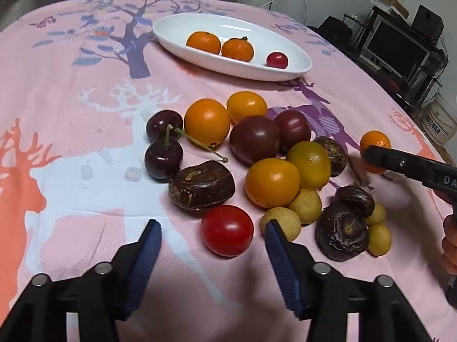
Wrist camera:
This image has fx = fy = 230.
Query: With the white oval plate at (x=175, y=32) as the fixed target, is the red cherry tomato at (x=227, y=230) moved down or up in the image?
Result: up
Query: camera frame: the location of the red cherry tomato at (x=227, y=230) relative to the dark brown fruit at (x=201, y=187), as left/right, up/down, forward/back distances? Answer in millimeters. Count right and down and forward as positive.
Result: 14, 23, -10
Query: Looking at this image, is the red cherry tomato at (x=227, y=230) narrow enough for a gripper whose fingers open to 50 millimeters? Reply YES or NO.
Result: YES.
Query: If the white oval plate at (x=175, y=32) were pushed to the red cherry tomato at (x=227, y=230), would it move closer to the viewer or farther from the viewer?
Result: closer
